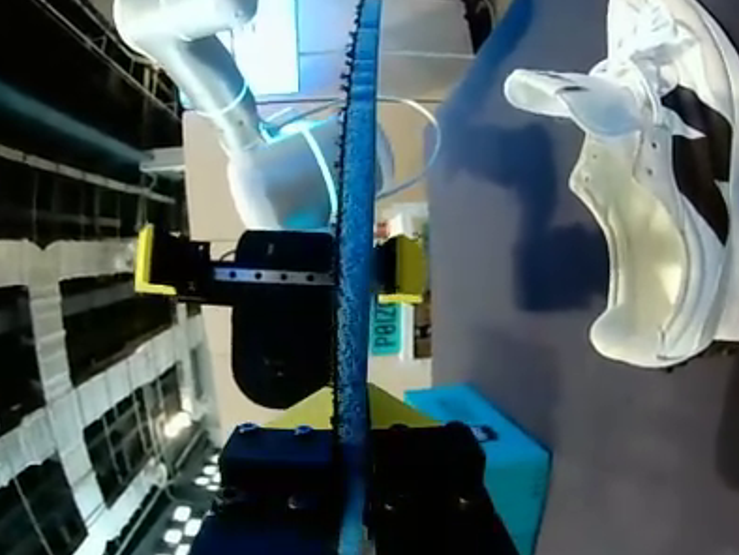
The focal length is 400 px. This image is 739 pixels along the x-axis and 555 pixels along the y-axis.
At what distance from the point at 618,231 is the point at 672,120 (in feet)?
0.28

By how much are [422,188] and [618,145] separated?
2.09 metres

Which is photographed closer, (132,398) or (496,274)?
(496,274)

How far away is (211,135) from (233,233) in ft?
2.01

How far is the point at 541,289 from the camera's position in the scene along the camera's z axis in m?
0.50

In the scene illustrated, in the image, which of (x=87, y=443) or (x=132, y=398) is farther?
(x=132, y=398)

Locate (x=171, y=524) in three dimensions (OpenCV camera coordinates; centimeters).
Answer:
(-331.0, 438.9, 527.0)

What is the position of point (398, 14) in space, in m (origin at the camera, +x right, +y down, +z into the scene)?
(0.201, -1.658, 2.110)

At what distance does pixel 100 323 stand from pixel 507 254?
580.6cm

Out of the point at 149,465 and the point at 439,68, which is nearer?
the point at 439,68

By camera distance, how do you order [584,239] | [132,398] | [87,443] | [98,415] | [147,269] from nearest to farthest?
[147,269] < [584,239] < [87,443] < [98,415] < [132,398]

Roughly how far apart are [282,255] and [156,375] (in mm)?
7041

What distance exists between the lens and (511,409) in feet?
1.94

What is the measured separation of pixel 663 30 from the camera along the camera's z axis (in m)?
0.16

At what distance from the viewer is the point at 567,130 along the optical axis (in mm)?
402

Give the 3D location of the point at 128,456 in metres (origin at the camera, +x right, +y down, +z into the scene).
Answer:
(-3.695, 2.931, 4.931)

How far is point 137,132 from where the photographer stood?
205.64 inches

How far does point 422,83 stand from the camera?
2172 millimetres

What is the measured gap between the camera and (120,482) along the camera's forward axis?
4588mm

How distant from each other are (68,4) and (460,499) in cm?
579.0

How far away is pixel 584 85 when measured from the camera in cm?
17.5

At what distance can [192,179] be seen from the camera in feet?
7.17

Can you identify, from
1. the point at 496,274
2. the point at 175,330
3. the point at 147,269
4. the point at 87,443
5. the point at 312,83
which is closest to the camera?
the point at 147,269
